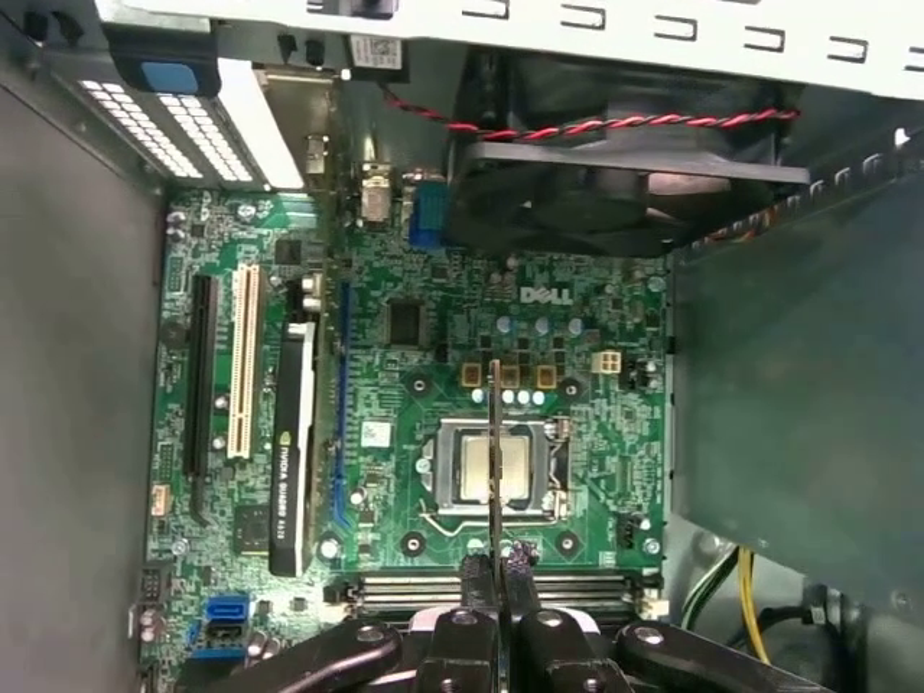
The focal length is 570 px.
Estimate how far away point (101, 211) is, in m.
0.215
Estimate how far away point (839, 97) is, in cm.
17.7
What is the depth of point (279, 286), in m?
0.267
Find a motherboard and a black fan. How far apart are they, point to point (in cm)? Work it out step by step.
Motherboard: at (319, 455), depth ≈ 20.3 cm
Black fan: at (627, 191), depth ≈ 17.2 cm
Difference across the image ≈ 13.1 cm
Depth difference = 20.3 - 17.2 = 3.1 cm
Distance = sqrt(difference across the image^2 + depth difference^2) = sqrt(13.1^2 + 3.1^2) = 13.5 cm
